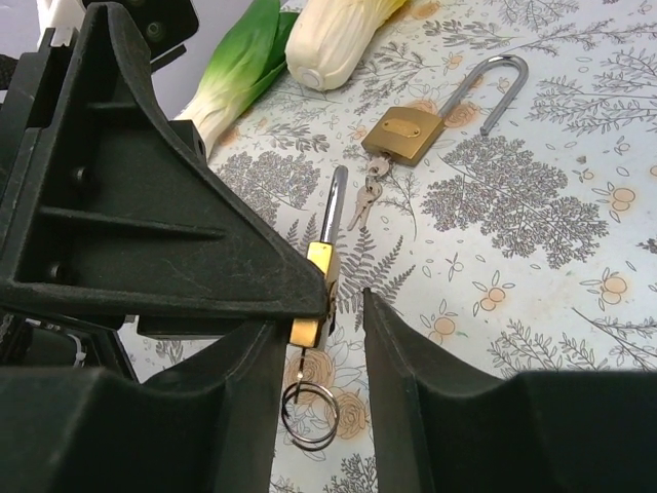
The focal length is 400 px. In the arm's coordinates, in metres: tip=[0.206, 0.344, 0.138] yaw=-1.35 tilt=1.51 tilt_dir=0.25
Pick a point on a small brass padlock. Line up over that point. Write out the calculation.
Small brass padlock: at (404, 134)
Spot straight below the gripper: (325, 302)
Offset right in the picture: about 0.020 m
Offset up in the picture: about 0.198 m
Picture right, in the arm's axes = (cos(yaw), sin(yaw)) = (cos(-1.35), sin(-1.35)) = (0.219, -0.976)
Picture up, in the arm's axes = (-sin(yaw), cos(yaw)) = (0.976, 0.219)
Move = offset right * picture right + offset up * picture up = 0.020 * (0.219, -0.976) + 0.198 * (0.976, 0.219) = (0.198, 0.024) m
Goal = tip + move = (0.206, 0.344) + (0.198, 0.024) = (0.404, 0.368) m
Length of the move = sqrt(0.198^2 + 0.024^2) = 0.199 m
Lined up before moving (within 0.02 m)? 0.199 >= 0.02, so no
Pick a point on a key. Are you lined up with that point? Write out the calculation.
Key: at (368, 194)
Spot straight below the gripper: (325, 302)
Offset right in the picture: about -0.021 m (measured in the arm's xy plane; from this camera angle, the point appears right of the landing spot)
Offset up in the picture: about 0.161 m
Picture right, in the arm's axes = (cos(yaw), sin(yaw)) = (cos(-1.35), sin(-1.35)) = (0.219, -0.976)
Picture up, in the arm's axes = (-sin(yaw), cos(yaw)) = (0.976, 0.219)
Move = offset right * picture right + offset up * picture up = -0.021 * (0.219, -0.976) + 0.161 * (0.976, 0.219) = (0.153, 0.056) m
Goal = tip + move = (0.206, 0.344) + (0.153, 0.056) = (0.359, 0.400) m
Length of the move = sqrt(0.153^2 + 0.056^2) = 0.163 m
Lined up (within 0.02 m)? 0.163 >= 0.02, so no
